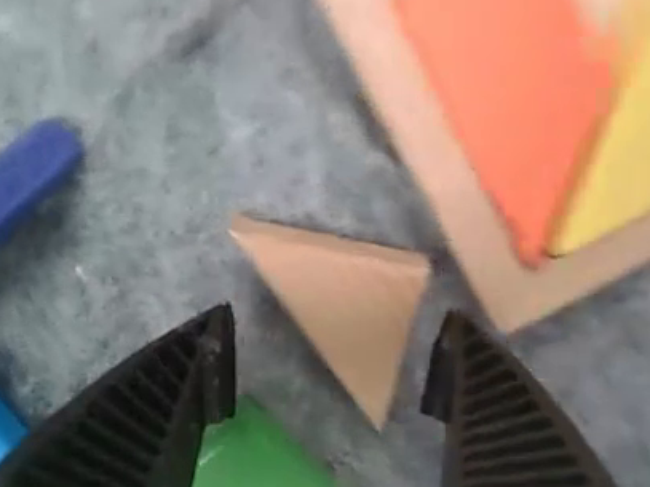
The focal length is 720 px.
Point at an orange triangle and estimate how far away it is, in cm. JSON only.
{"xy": [511, 56], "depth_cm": 11.7}
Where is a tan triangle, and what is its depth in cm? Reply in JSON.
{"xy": [348, 291], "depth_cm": 12.5}
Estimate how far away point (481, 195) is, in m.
0.123
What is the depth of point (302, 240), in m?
0.124
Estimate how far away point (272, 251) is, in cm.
12.2
